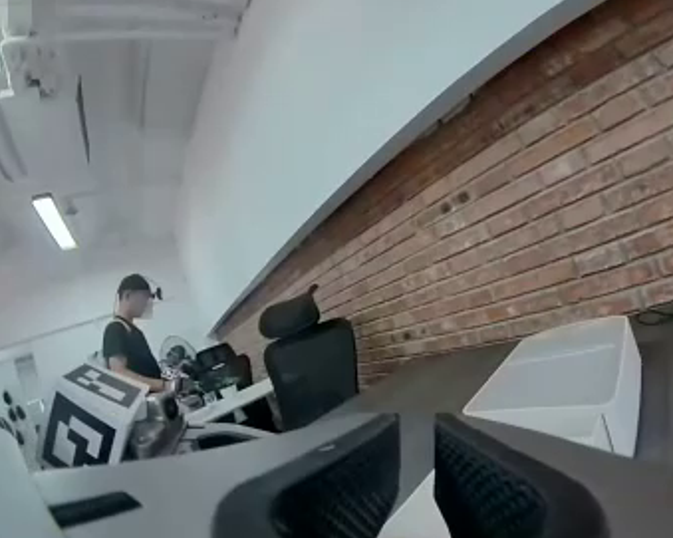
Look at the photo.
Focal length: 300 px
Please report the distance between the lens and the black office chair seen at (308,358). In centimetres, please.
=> Approximately 124.2 cm
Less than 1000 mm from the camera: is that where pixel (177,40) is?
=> No
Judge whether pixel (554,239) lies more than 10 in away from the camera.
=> Yes
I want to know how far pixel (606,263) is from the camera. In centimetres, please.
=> Approximately 50.9 cm
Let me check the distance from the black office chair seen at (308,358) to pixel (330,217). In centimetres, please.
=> Approximately 63.5 cm
